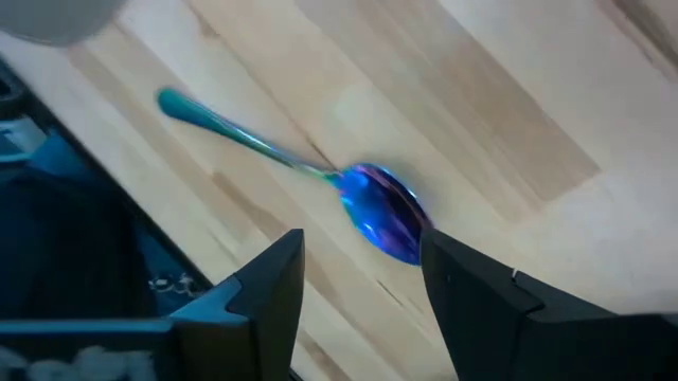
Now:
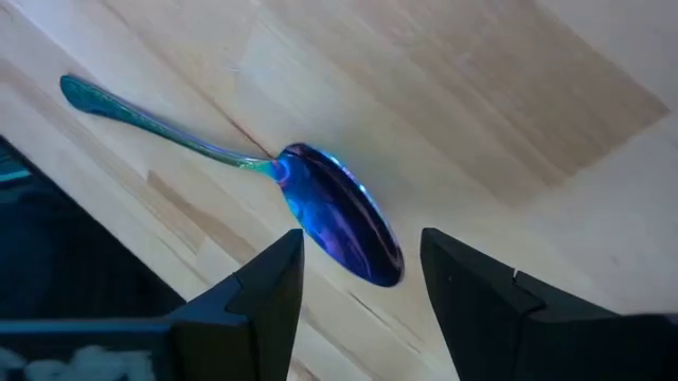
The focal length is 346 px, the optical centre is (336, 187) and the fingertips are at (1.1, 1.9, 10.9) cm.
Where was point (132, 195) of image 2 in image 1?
[191, 189]
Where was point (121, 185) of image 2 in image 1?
[180, 179]
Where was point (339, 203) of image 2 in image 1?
[395, 210]
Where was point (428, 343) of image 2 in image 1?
[435, 330]
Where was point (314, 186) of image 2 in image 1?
[372, 195]
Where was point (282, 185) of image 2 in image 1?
[341, 192]
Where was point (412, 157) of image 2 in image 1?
[447, 180]
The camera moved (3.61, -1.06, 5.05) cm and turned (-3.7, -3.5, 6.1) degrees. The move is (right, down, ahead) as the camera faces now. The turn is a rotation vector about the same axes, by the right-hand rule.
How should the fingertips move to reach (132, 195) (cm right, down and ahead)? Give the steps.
Match in image 1: (191, 189)
Lens distortion: small
Corrected for the turn = (191, 189) rotated by (3.7, 3.5, -6.1) degrees = (215, 181)
Shift in x = 215 − 132 = 83 px
Pixels from centre = 215 − 336 = -121 px
Depth = (focal length × move right − pixels from centre × move ahead) / shift = (346 × 3.61 − (-121) × 5.05) / 83 = (1249.06 − (-611.05)) / 83 = 1860.11 / 83 = 22.4 cm
Right of the camera = (x − centre x) × depth / focal length = (132 − 336) × 22.4 / 346 = -13.2 cm
Down from the camera = (y − centre y) × depth / focal length = (195 − 187) × 22.4 / 346 = 0.5 cm
Offset = (right, down, depth) − fingertips = (-13.2, 0.5, 22.4) − (1.1, 1.9, 10.9) = (-14.3, -1.4, 11.5) cm
Is that point where the fingertips would close? no
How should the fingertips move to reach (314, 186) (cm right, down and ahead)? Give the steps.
Match in image 1: (372, 195)
Lens distortion: small
Corrected for the turn = (372, 195) rotated by (3.7, 3.5, -6.1) degrees = (393, 168)
Shift in x = 393 − 314 = 79 px
Pixels from centre = 393 − 336 = 57 px
Depth = (focal length × move right − pixels from centre × move ahead) / shift = (346 × 3.61 − 57 × 5.05) / 79 = (1249.06 − 287.85) / 79 = 961.21 / 79 = 12.2 cm
Right of the camera = (x − centre x) × depth / focal length = (314 − 336) × 12.2 / 346 = -0.8 cm
Down from the camera = (y − centre y) × depth / focal length = (186 − 187) × 12.2 / 346 = 0.0 cm
Offset = (right, down, depth) − fingertips = (-0.8, 0.0, 12.2) − (1.1, 1.9, 10.9) = (-1.9, -1.9, 1.3) cm
Is that point where the fingertips would close? no
